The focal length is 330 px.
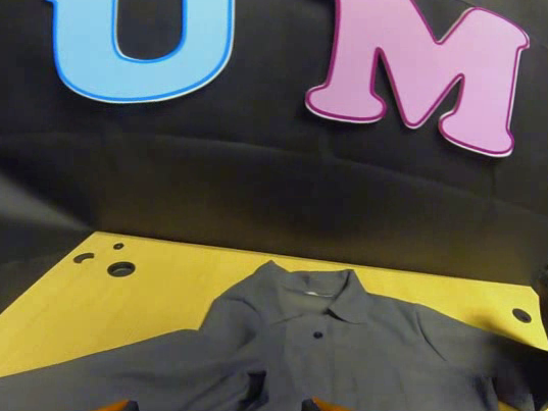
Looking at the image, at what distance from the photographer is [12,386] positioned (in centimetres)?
23.5

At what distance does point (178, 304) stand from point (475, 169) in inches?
22.24

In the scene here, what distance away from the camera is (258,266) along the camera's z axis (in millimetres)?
604

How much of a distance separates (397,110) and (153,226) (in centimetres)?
50.8

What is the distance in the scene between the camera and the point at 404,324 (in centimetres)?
47.4

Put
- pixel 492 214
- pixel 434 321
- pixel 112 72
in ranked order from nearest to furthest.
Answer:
pixel 112 72 < pixel 434 321 < pixel 492 214

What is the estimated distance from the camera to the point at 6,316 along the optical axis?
36.0 centimetres

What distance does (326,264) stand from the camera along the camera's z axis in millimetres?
640

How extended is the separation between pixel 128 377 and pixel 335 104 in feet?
1.634

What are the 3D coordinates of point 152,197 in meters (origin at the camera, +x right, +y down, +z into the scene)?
(-0.222, -0.022, 0.575)

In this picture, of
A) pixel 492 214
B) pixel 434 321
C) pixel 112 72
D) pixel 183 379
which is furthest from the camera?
pixel 492 214

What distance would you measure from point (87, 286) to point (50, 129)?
0.336 m

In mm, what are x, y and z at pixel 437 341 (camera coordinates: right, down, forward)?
(271, 225, 434)

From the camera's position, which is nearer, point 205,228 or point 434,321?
point 434,321

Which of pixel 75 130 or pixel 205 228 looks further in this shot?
pixel 205 228

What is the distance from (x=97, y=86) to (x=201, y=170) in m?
0.241

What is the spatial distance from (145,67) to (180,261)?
1.316ft

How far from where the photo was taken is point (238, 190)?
1.828ft

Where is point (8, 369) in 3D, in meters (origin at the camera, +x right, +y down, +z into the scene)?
(-0.335, 0.225, 0.262)

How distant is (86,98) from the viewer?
45.3cm

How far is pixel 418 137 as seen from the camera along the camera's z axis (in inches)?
18.78

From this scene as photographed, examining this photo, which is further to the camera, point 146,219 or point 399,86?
point 146,219

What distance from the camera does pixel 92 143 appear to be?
1.650 ft
